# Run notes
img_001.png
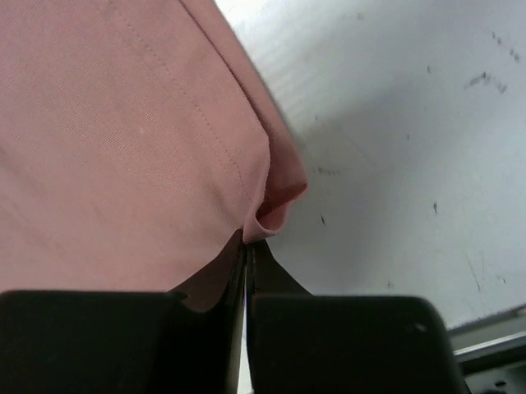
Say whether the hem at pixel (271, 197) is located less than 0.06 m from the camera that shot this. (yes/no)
no

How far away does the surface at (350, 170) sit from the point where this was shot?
0.14 m

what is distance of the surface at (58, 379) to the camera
0.03 m

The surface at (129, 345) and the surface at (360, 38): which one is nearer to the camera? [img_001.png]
the surface at (129, 345)

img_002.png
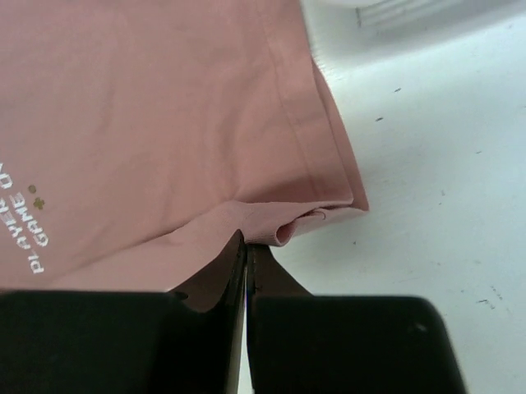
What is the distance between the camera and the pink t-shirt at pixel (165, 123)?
0.25 m

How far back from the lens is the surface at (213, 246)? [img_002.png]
0.27 m

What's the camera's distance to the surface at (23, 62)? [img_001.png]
0.12 m

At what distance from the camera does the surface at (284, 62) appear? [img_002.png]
0.22 m

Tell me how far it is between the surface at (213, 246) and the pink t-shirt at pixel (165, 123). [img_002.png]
0.11 m

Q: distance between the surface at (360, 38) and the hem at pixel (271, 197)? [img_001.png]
0.07 m

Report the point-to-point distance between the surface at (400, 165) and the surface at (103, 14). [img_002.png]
0.24 m

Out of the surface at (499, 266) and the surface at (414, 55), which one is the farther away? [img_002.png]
the surface at (499, 266)

